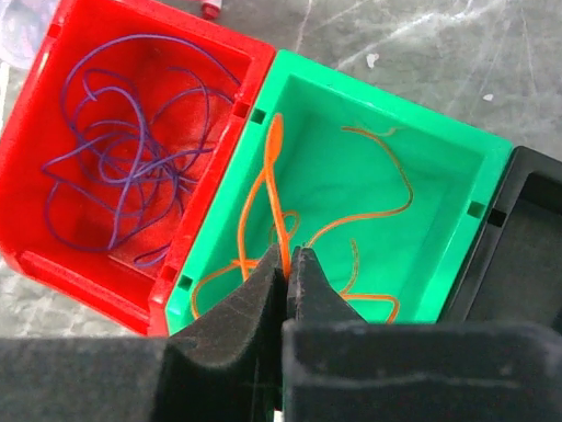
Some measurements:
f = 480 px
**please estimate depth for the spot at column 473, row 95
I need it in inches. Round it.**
Roughly 11 inches.

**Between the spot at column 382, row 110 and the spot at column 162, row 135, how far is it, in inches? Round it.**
It's about 6 inches.

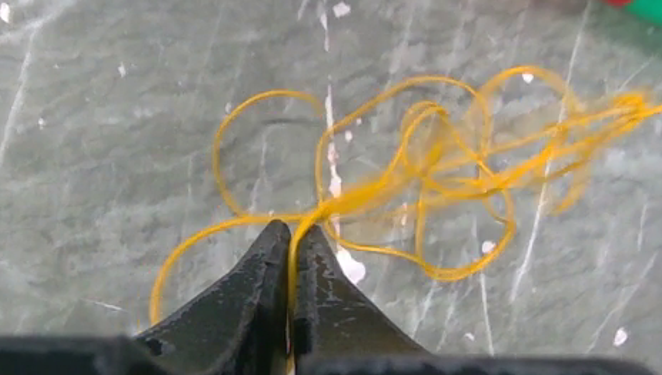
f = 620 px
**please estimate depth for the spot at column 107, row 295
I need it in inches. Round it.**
Roughly 10 inches.

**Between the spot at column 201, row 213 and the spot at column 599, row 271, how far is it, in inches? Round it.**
It's about 9 inches.

